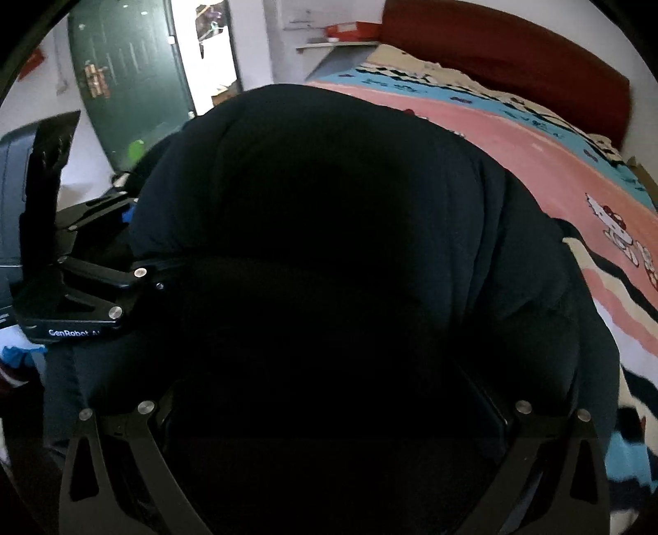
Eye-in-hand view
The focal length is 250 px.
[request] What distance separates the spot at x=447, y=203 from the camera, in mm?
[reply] It's roughly 97mm from the lens.
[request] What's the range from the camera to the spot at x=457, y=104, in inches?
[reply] That's 23.8in.
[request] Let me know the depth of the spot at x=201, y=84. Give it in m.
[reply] It's 1.398m away.
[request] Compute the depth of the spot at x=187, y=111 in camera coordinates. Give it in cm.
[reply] Somewhere near 140.7cm.
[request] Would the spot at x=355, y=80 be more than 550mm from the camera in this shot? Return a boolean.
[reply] true
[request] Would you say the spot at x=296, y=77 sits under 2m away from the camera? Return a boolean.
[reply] true
